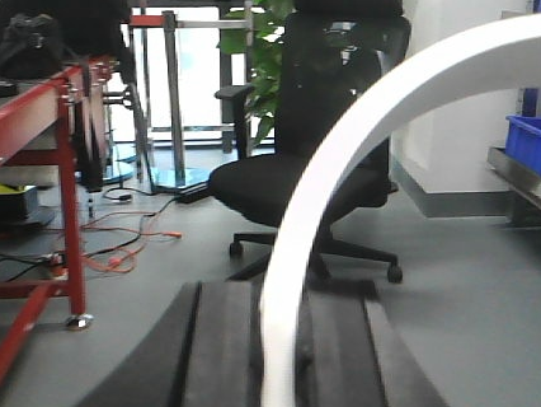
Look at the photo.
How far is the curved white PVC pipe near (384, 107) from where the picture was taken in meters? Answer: ~0.10m
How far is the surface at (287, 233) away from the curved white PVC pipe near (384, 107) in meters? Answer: ~0.03m
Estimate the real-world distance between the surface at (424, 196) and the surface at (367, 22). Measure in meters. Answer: ~0.94m
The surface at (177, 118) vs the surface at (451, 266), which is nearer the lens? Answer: the surface at (451, 266)
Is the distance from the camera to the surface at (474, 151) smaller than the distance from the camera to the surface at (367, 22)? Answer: no
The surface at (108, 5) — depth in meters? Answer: ~2.07m
